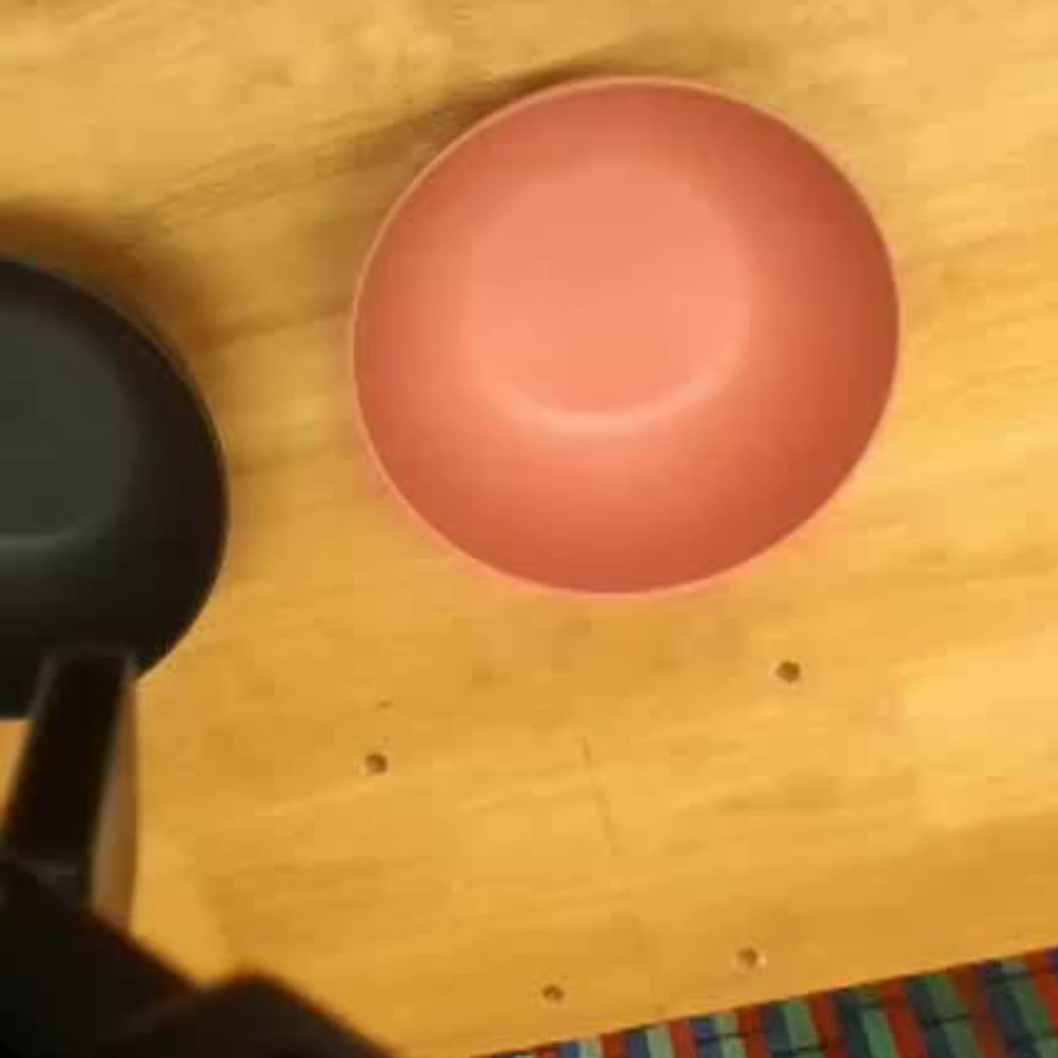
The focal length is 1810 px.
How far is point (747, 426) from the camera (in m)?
0.615
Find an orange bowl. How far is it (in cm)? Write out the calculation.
Position in the image: (631, 300)
Edges: (433, 528), (814, 147)
Size in the image = sqrt((814 - 433)^2 + (528 - 147)^2) = 539 px
True size ≈ 16.9 cm
Distance from the camera = focal length * true size / size in the image = 1810 * 16.9 / 539 = 56.8 cm
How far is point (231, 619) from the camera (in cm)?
68.8
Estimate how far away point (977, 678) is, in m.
0.674
